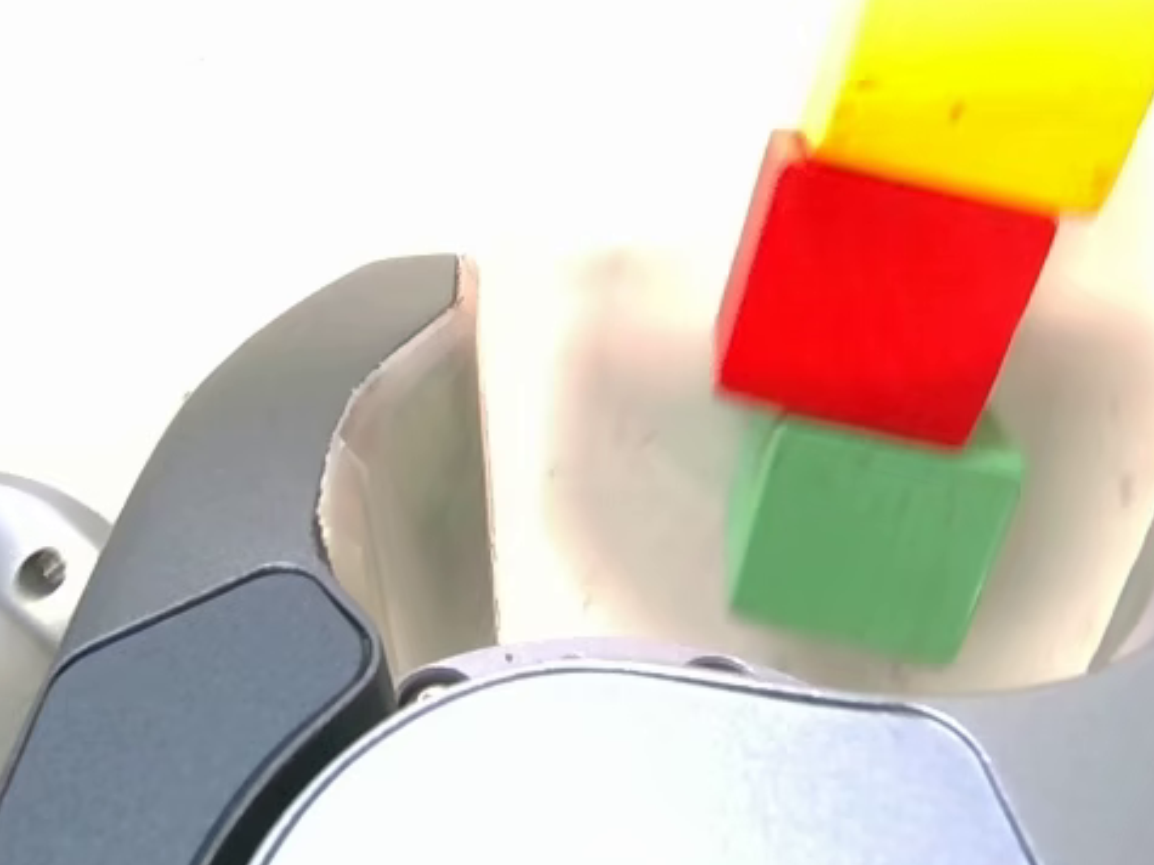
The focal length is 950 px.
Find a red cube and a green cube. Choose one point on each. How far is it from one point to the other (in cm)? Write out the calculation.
Red cube: pixel (878, 292), depth ≈ 13.2 cm
Green cube: pixel (868, 535), depth ≈ 14.8 cm
Offset across the image ≈ 3.7 cm
Depth offset = 14.8 − 13.2 = 1.6 cm
Distance = √(offset across the image² + depth offset²) = √(3.7² + 1.6²) = 4.0 cm
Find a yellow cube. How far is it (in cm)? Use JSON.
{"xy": [1024, 18], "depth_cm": 11.0}
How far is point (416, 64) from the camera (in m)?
0.189
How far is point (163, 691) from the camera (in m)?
0.067
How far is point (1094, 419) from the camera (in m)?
0.180
